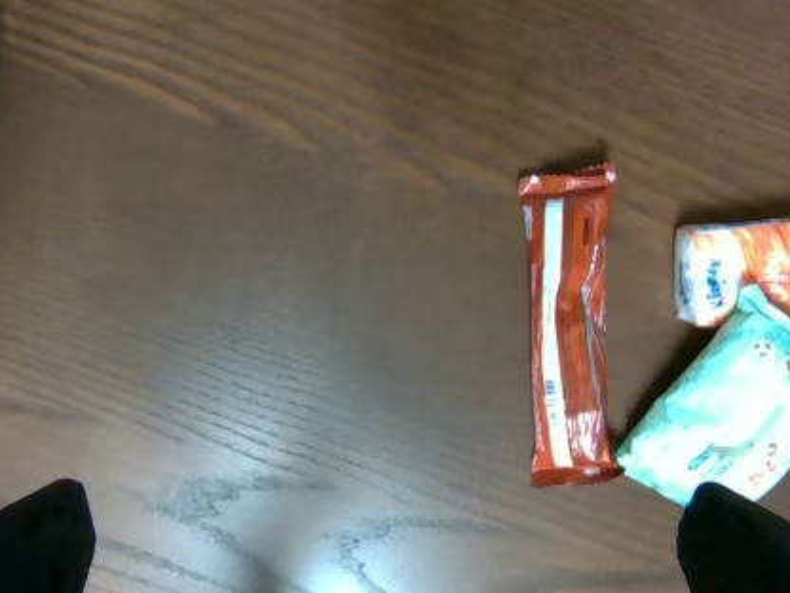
Operator: Estimate the left/right move needed to align the gripper with the brown-orange snack bar seen at (566, 200).
Robot: Right 3.9 inches.
Operator: How far does the hand need to go straight ahead to be even with the small orange packet seen at (770, 255)?
Robot: 9.2 inches.
Operator: is the gripper right of the small orange packet seen at (770, 255)
Write 1 for yes and 0 for no.
Robot: 0
Operator: How far forward of the tool tip is the brown-orange snack bar seen at (566, 200), along the tool axis?
Robot: 10.0 inches.
